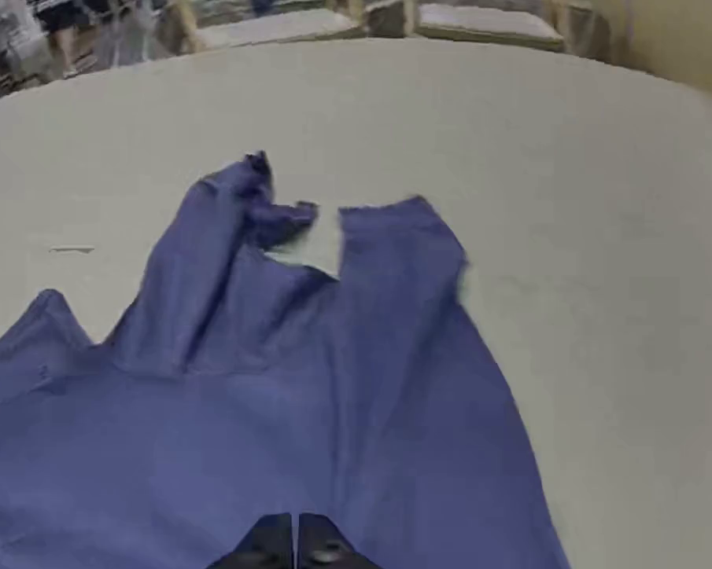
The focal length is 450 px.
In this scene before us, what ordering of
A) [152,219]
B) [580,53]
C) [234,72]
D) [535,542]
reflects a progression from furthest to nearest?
[580,53], [234,72], [152,219], [535,542]

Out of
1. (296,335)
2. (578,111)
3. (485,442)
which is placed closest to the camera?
(485,442)

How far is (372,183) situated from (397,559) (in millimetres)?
341

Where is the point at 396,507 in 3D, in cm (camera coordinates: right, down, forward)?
(2.4, 11.7, 21.7)

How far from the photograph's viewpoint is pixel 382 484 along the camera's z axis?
0.225m

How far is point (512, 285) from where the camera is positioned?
0.339 metres

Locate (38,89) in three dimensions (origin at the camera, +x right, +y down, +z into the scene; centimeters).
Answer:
(-83.4, -55.8, 93.2)

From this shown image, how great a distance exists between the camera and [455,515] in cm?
21.4

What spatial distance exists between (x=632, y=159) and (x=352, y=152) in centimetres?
36.3

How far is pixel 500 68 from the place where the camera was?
729mm

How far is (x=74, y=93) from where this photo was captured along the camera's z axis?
815 mm

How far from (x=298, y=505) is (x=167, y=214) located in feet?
1.037

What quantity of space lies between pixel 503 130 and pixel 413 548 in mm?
492

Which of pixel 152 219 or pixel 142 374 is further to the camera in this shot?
pixel 152 219

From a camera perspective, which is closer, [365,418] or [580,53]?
[365,418]

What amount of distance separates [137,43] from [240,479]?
209.2 centimetres

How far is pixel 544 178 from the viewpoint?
453 millimetres

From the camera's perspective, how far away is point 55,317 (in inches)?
12.53

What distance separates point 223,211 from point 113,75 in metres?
0.808

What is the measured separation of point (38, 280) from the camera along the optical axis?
0.356m

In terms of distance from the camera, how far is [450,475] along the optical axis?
231mm

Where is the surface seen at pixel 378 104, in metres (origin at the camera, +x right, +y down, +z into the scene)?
(0.034, -0.248, 0.588)

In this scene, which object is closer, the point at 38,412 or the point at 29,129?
the point at 38,412
